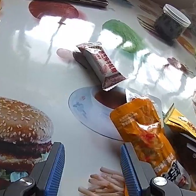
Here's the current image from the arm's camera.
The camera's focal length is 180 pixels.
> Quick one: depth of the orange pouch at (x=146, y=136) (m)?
0.160 meters.
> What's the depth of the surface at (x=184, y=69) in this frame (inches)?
12.2 inches.
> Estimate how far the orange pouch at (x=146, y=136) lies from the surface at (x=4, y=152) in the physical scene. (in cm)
12.4 centimeters.
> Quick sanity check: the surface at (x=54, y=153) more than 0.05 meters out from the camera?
Yep.
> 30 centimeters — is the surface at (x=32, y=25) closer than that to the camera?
Yep.
